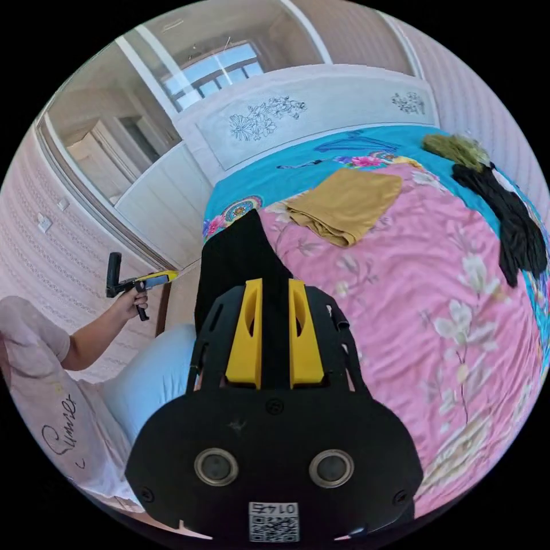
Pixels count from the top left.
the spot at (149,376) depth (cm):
30.2
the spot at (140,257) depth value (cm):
124.4
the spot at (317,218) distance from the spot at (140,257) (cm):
169.1
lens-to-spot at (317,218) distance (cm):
38.1
